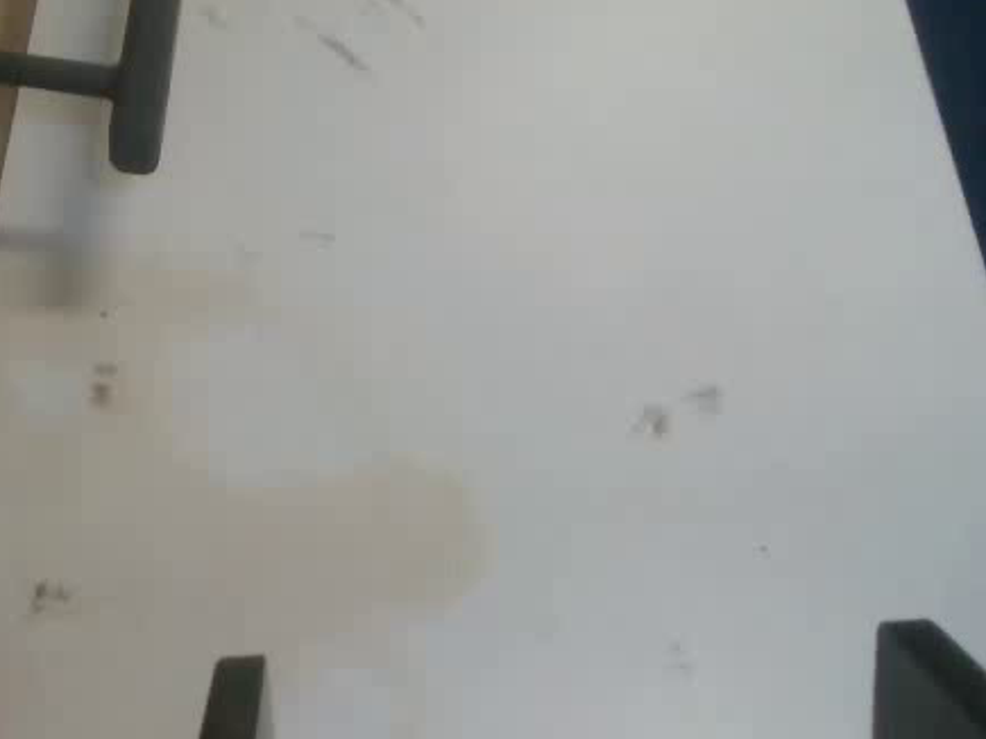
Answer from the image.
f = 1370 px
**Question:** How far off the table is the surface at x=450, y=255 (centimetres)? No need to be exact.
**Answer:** 0 centimeters

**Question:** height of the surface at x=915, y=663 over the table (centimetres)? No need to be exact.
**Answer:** 24 centimeters

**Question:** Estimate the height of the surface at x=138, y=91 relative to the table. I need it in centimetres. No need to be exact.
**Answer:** 7 centimeters

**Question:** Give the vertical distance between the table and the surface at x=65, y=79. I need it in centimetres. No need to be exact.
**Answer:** 7 centimeters

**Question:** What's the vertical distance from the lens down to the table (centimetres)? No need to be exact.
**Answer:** 38 centimeters

